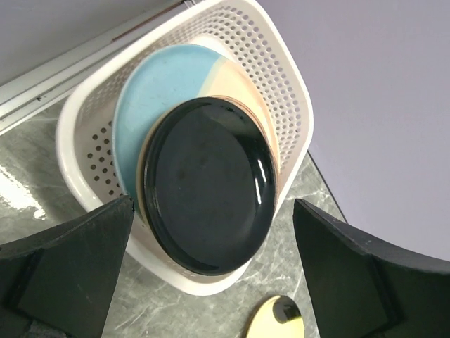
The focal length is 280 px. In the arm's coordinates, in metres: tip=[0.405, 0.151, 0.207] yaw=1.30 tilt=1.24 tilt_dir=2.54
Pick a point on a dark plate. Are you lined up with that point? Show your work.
Dark plate: pixel (209, 174)
Where the gripper would land, going straight down: (154, 210)
Gap right in the image ≈ 0.048 m
Gap up in the image ≈ 0.033 m
Image right, in the arm's axes = (cos(yaw), sin(yaw)) = (cos(1.30), sin(1.30)) = (0.267, 0.964)
Image up, in the arm's axes = (-sin(yaw), cos(yaw)) = (-0.964, 0.267)
Move = gap right · image right + gap up · image up = 0.048 · (0.267, 0.964) + 0.033 · (-0.964, 0.267) = (-0.019, 0.055) m
New position = tip + move = (0.405, 0.151) + (-0.019, 0.055) = (0.386, 0.206) m
Distance to move = √((-0.019)² + 0.055²) = 0.058 m
Lined up (within 0.02 m)? 0.058 ≥ 0.02, so no
